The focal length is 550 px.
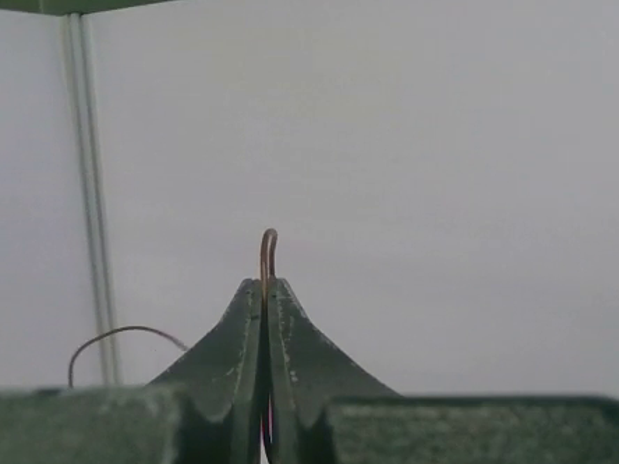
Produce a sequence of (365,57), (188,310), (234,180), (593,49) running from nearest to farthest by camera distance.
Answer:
1. (593,49)
2. (365,57)
3. (234,180)
4. (188,310)

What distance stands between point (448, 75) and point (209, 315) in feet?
1.685

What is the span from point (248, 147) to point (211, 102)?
89 mm

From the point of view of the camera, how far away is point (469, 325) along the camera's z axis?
2.287 feet

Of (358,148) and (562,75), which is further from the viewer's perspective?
(358,148)

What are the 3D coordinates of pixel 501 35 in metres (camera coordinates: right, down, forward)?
(0.212, -0.219, 0.614)

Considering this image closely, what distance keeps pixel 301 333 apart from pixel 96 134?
2.932 ft

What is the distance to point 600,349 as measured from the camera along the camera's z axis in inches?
25.09

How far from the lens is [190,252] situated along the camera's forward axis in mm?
869

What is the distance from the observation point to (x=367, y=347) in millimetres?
765

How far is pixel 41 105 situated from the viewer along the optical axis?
0.830m

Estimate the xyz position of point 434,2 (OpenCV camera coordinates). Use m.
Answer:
(0.144, -0.267, 0.635)

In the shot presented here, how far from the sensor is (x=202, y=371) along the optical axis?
0.084m

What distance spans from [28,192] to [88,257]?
174 millimetres

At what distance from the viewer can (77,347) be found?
983 millimetres

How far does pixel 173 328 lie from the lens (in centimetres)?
92.6

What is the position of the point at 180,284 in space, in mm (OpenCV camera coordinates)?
(-216, 87, 895)

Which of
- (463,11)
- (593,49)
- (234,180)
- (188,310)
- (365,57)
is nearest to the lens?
(593,49)

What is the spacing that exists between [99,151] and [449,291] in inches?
24.11

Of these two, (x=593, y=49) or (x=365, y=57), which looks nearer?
(x=593, y=49)

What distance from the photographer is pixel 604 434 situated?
0.108 feet

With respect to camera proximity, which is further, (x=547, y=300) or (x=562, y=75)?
(x=547, y=300)

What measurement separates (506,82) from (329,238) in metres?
0.293
